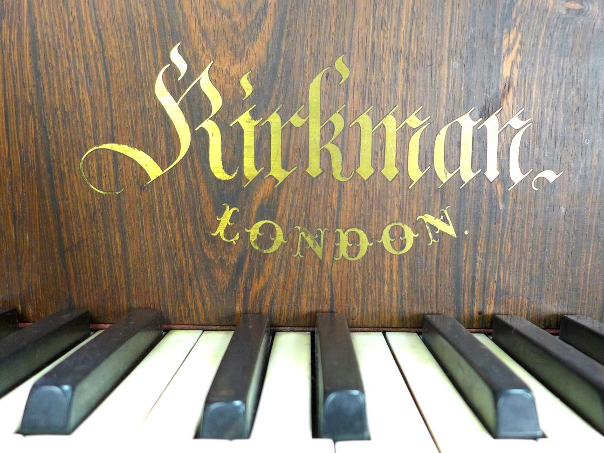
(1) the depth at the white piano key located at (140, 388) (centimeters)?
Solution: About 16.3 centimeters.
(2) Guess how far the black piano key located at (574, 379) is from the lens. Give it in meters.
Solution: About 0.156 meters.
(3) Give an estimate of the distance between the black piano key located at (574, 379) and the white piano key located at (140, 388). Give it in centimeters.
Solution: About 12.2 centimeters.
